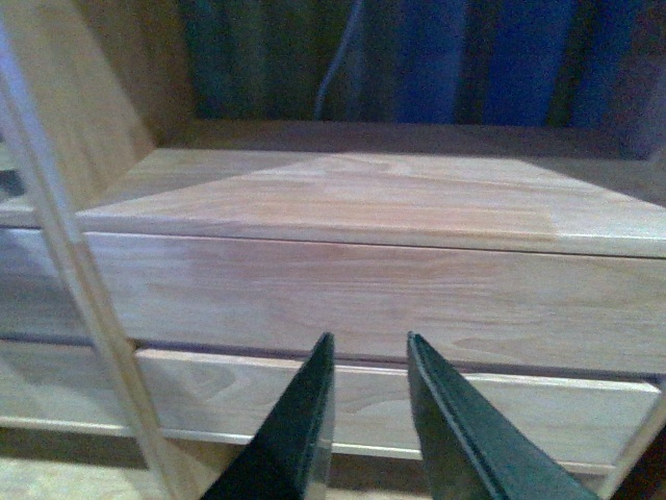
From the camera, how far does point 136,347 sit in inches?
17.69

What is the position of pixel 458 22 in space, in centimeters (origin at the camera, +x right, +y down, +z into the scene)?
(18.2, -33.9, 59.9)

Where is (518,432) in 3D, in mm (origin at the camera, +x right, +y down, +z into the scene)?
(31, 29, 68)

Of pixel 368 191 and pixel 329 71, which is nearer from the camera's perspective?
pixel 368 191

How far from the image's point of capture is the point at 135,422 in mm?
510

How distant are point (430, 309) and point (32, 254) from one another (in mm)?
366

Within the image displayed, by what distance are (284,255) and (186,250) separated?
85 mm

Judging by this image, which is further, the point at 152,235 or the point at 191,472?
the point at 191,472

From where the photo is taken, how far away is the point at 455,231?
326 mm

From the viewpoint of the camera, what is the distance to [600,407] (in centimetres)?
42.7

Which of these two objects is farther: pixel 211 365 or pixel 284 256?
pixel 211 365

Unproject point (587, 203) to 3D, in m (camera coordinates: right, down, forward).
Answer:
(0.224, -0.045, 0.363)

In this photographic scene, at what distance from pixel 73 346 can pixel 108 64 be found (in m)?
0.297

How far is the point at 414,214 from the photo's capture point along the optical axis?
13.65 inches

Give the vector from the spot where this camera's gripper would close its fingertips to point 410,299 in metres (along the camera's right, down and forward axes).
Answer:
(0.060, 0.016, 0.264)

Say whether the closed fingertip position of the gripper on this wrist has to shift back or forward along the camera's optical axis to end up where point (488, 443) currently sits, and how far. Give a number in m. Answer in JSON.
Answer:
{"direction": "back", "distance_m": 0.036}

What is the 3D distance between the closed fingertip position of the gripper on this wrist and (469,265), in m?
0.262

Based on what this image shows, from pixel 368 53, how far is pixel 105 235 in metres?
0.472

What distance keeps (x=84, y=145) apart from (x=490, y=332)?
39.7cm

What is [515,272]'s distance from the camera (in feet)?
1.116

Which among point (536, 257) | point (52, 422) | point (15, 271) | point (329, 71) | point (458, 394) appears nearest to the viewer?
point (458, 394)

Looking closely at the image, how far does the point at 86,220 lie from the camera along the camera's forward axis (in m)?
0.348

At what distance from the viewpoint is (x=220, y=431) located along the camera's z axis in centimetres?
51.2

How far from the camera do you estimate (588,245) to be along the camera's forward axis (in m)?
0.321

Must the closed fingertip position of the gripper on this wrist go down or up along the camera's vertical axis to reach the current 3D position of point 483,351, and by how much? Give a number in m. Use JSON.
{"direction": "down", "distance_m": 0.070}

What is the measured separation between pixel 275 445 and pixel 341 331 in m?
0.333

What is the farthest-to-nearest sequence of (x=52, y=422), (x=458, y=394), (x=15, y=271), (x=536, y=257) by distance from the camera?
(x=52, y=422)
(x=15, y=271)
(x=536, y=257)
(x=458, y=394)
